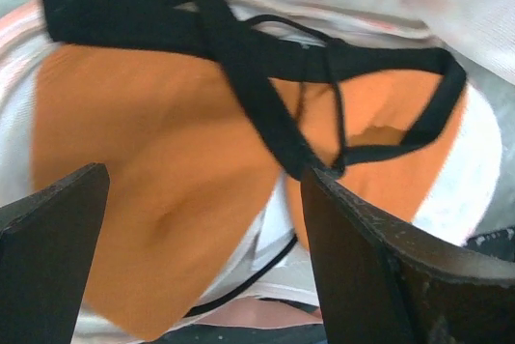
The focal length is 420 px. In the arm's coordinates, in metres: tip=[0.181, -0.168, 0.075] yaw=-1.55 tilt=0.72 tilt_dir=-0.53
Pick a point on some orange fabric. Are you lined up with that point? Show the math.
Orange fabric: at (141, 112)
Spot straight below the gripper: (167, 137)
Error right in the image: about -0.013 m
Error up in the image: about 0.014 m
Image right, in the arm's axes = (cos(yaw), sin(yaw)) = (cos(-1.55), sin(-1.55)) = (0.021, -1.000)
Image up, in the arm's axes = (-sin(yaw), cos(yaw)) = (1.000, 0.021)
Move = error right * image right + error up * image up = -0.013 * (0.021, -1.000) + 0.014 * (1.000, 0.021) = (0.014, 0.013) m
Target = tip + move = (0.181, -0.168) + (0.014, 0.013) = (0.195, -0.155) m
Distance to move = sqrt(0.014^2 + 0.013^2) = 0.019 m
Lined up (within 0.02 m)? 0.019 < 0.02, so yes
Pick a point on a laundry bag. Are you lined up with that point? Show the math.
Laundry bag: at (121, 75)
Spot straight below the gripper: (167, 137)
Error right in the image: about -0.020 m
Error up in the image: about 0.031 m
Image right, in the arm's axes = (cos(yaw), sin(yaw)) = (cos(-1.55), sin(-1.55)) = (0.021, -1.000)
Image up, in the arm's axes = (-sin(yaw), cos(yaw)) = (1.000, 0.021)
Move = error right * image right + error up * image up = -0.020 * (0.021, -1.000) + 0.031 * (1.000, 0.021) = (0.031, 0.021) m
Target = tip + move = (0.181, -0.168) + (0.031, 0.021) = (0.212, -0.147) m
Distance to move = sqrt(0.031^2 + 0.021^2) = 0.037 m
Lined up (within 0.02 m)? 0.037 >= 0.02, so no
